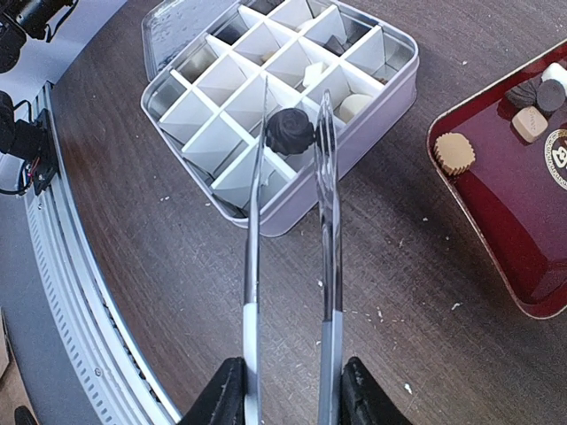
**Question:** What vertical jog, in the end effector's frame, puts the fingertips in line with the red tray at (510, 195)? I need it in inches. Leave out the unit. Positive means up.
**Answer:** 0.9

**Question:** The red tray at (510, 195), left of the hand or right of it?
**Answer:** right

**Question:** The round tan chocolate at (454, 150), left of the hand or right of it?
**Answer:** right

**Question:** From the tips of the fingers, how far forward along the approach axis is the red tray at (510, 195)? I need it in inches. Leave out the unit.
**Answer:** 4.3

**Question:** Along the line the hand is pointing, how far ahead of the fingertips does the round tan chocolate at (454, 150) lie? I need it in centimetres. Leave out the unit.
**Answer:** 12.5

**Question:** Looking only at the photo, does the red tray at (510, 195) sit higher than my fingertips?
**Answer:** yes

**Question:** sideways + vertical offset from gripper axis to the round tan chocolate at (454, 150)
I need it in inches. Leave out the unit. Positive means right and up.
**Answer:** (4.5, 2.0)

